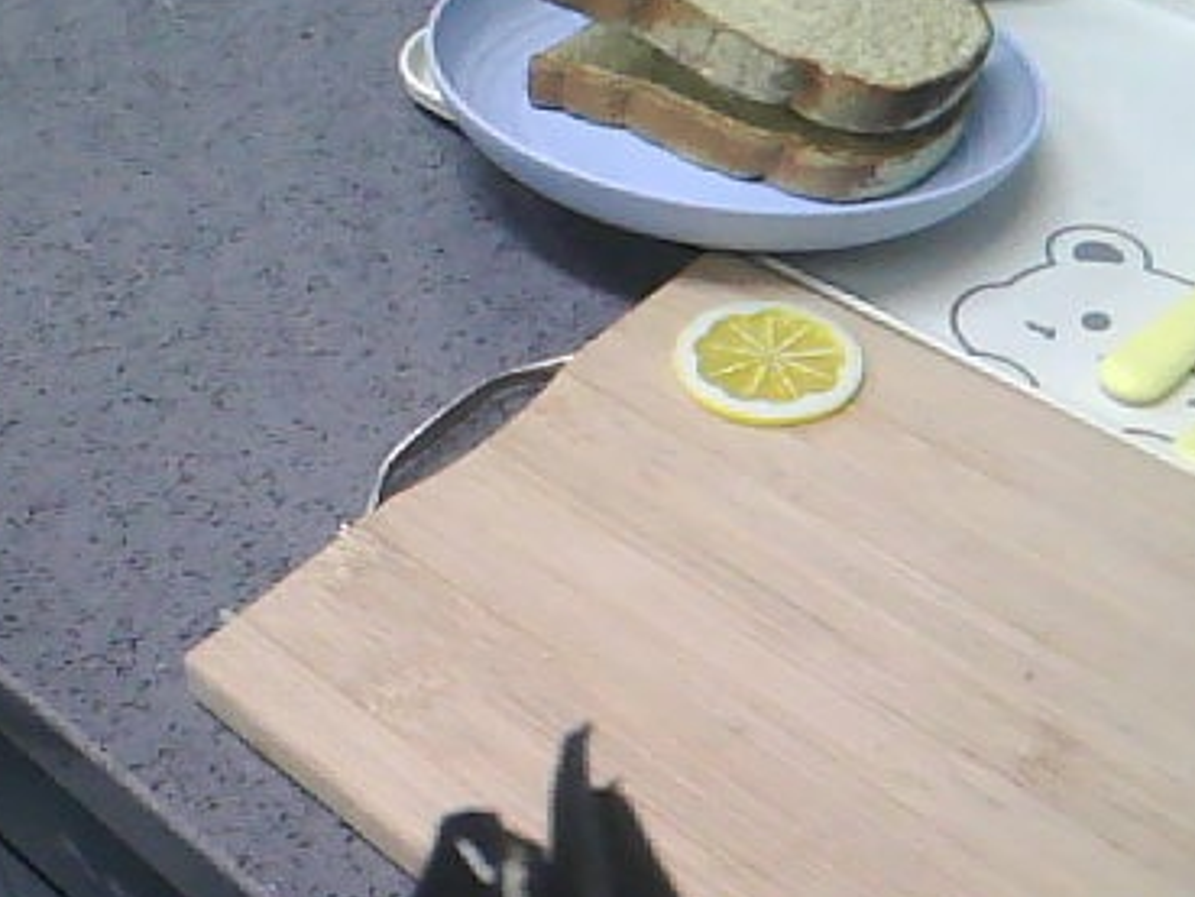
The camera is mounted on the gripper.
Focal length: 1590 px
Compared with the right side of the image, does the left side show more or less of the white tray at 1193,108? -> Less.
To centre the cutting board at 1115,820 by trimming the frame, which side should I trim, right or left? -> Left.
